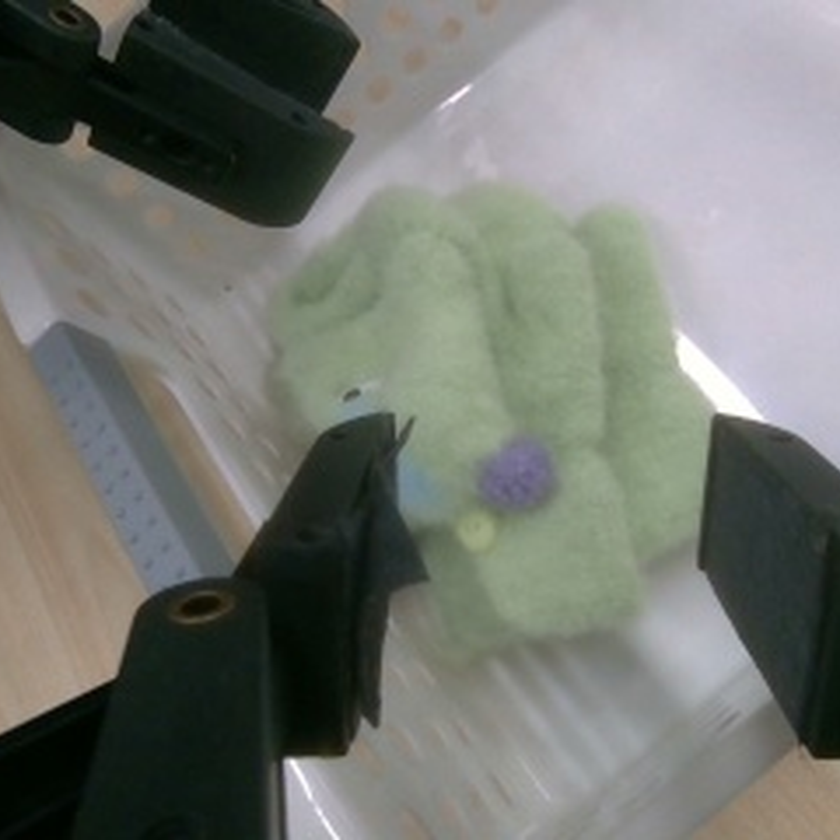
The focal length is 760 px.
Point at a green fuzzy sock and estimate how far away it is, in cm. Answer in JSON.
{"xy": [656, 446], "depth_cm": 17.4}
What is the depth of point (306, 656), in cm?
7.1
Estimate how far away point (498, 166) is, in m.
0.239
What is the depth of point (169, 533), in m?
0.133
